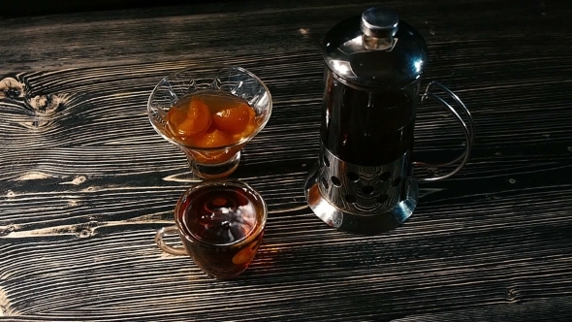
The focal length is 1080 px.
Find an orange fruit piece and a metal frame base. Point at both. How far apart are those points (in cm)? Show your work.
Orange fruit piece: at (233, 118), depth ≈ 97.3 cm
Metal frame base: at (357, 218), depth ≈ 94.9 cm
Offset in the image plane ≈ 14.2 cm
Depth offset = 97.3 - 94.9 = 2.4 cm
Straight-line distance = √(offset in the image plane² + depth offset²) = √(14.2² + 2.4²) = 14.4 cm
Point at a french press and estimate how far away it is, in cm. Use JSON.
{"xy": [372, 123], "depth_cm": 87.5}
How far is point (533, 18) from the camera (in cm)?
116.1
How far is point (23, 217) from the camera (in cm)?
96.2
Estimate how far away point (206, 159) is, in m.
0.975
